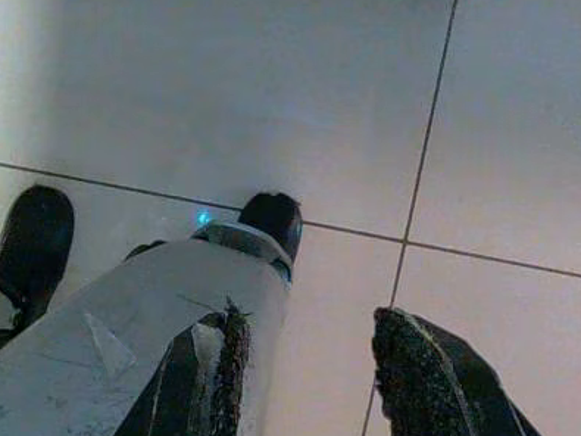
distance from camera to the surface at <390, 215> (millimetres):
626
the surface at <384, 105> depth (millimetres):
630
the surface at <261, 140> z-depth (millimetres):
622
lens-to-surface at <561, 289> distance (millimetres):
636
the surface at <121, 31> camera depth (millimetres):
622
